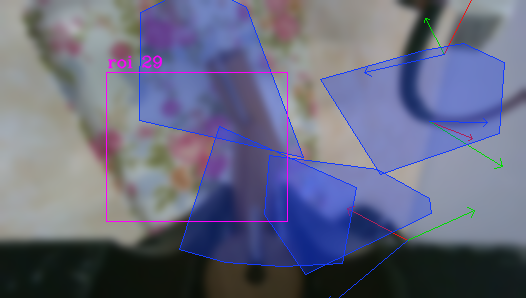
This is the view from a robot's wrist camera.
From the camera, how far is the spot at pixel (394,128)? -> About 451 mm.
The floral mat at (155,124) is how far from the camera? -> About 219 mm.
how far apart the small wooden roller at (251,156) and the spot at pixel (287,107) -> About 158 mm.
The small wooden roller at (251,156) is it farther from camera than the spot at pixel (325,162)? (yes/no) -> No.
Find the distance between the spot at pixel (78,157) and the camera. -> About 197 mm.
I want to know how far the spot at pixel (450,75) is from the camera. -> About 494 mm.
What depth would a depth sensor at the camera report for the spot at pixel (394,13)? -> About 362 mm.
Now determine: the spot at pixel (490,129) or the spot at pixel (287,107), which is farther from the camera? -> The spot at pixel (490,129).
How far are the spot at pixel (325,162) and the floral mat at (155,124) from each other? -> About 232 mm.
